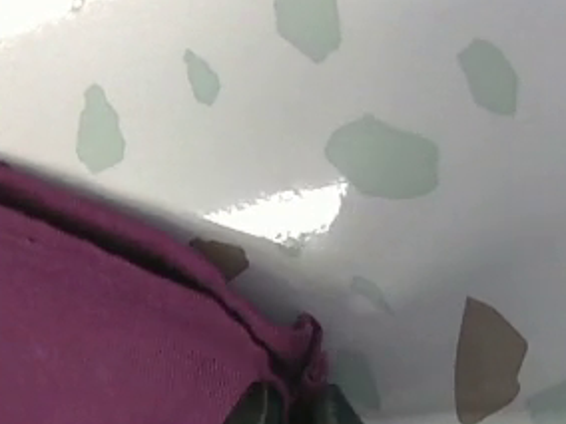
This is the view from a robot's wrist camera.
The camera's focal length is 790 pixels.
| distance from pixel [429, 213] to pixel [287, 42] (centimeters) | 3.4 |
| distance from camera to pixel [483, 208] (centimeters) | 12.2 |
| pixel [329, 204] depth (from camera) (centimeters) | 13.0 |
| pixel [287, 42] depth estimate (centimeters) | 12.0 |
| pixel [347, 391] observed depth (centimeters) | 14.7 |
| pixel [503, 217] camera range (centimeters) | 12.2 |
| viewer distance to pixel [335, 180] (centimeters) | 12.8 |
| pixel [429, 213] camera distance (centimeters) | 12.6 |
